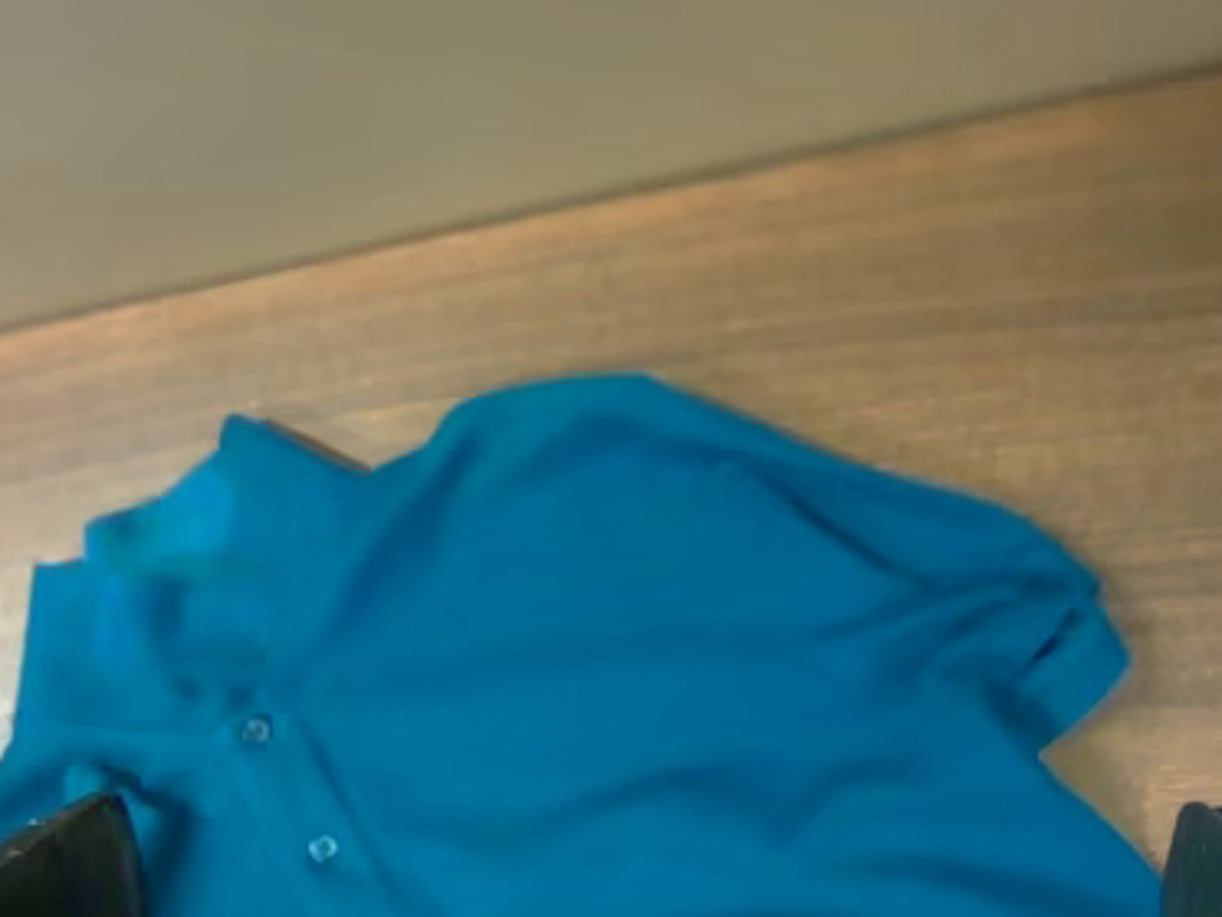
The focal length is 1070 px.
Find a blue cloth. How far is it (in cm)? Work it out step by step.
Location: (566, 708)
Edges: (18, 716), (1082, 716)
Size in pixels = 1082 - 18 = 1064 px
True size ≈ 45.8 cm
Distance from the camera = focal length · true size / size in pixels = 1070 · 45.8 / 1064 = 46.1 cm
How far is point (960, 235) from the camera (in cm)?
49.1
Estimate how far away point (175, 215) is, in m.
0.52
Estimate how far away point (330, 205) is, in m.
0.53
